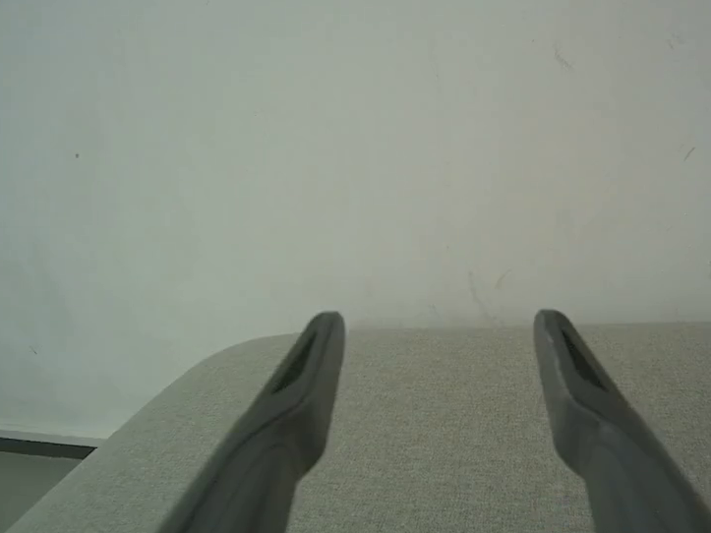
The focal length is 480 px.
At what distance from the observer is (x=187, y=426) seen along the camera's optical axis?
1.394 ft

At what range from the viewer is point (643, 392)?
0.965 feet

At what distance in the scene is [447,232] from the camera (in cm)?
57.1

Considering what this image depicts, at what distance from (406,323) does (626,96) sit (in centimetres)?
38.5

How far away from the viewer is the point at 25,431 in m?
1.20

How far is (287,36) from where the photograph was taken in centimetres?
54.5

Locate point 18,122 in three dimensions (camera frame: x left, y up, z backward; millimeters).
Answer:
(468, 203, -764)

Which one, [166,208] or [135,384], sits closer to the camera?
[166,208]

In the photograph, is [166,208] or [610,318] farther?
[166,208]

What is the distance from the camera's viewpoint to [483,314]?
602 millimetres

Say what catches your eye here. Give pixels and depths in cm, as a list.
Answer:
- pale wall (459, 110): 50.1 cm

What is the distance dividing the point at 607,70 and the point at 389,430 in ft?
1.24

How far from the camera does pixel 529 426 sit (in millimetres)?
296

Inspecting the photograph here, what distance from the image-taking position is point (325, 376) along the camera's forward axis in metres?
0.09

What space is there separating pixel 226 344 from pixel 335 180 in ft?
1.16

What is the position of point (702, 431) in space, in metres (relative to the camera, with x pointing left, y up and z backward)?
(-0.198, -0.097, -0.247)

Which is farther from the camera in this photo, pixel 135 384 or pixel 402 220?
pixel 135 384

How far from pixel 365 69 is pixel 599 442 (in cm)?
51.6
